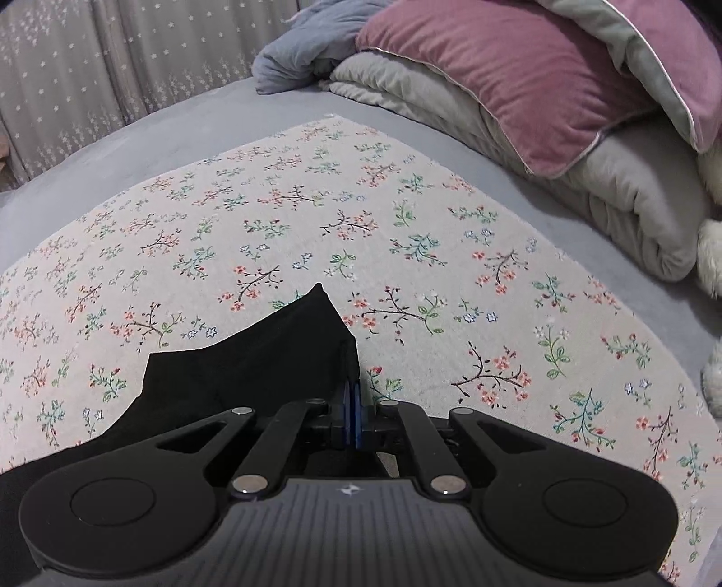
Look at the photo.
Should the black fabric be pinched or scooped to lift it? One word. Pinched
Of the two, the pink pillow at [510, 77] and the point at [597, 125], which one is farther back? I'd go with the pink pillow at [510, 77].
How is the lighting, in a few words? Soft, even and fairly muted
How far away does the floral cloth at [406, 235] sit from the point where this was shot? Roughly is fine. Looks like 29 cm.
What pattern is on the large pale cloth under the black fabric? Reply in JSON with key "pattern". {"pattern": "small floral sprigs"}
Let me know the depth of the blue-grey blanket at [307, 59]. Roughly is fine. It's about 62 cm away.
